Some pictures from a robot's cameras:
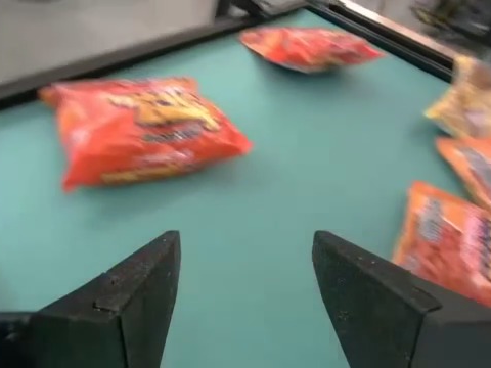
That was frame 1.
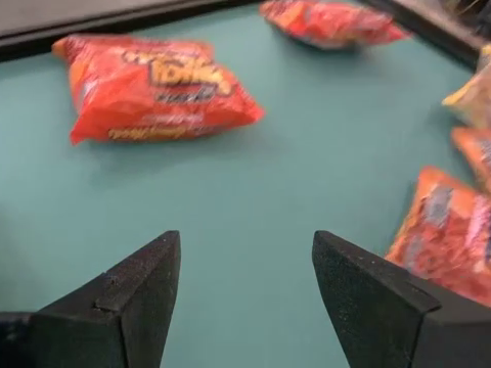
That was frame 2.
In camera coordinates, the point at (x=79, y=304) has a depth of 5.8 centimetres.
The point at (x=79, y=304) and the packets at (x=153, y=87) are 21.0 centimetres apart.
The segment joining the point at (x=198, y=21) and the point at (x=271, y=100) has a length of 14.7 centimetres.
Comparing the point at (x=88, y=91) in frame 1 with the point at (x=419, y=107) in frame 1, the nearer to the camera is the point at (x=88, y=91) in frame 1.
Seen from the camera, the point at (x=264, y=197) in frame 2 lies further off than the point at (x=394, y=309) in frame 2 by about 19.3 centimetres.
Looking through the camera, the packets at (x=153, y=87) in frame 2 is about 24.2 centimetres away.
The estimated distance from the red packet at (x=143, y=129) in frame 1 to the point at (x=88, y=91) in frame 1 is 6.3 centimetres.
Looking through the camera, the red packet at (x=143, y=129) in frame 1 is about 24.7 centimetres away.
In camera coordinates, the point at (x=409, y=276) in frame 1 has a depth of 7.6 centimetres.
